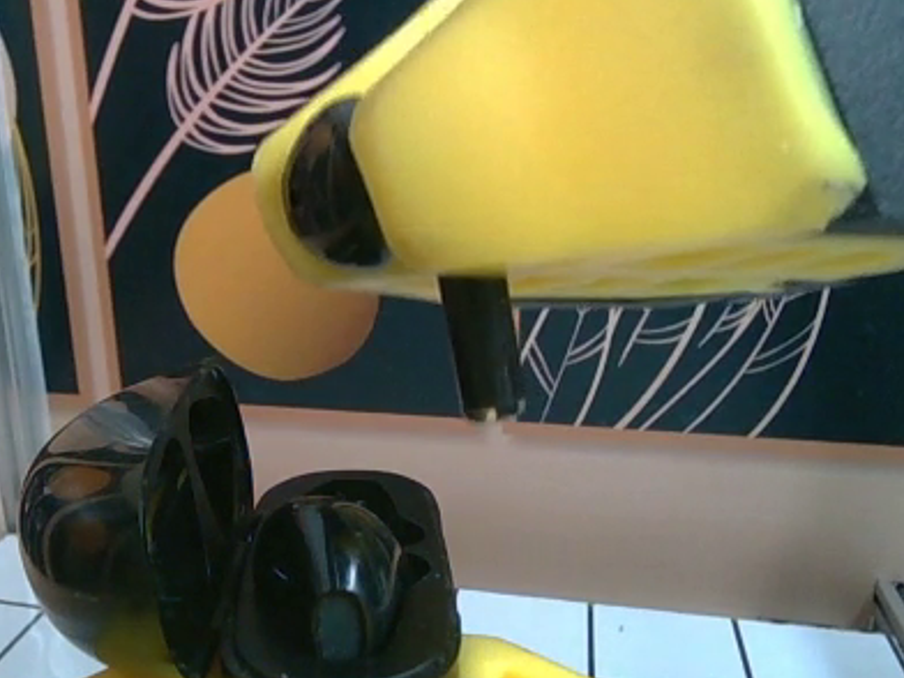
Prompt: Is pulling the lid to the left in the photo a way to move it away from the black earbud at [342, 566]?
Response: Yes

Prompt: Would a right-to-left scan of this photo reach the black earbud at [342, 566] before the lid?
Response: Yes

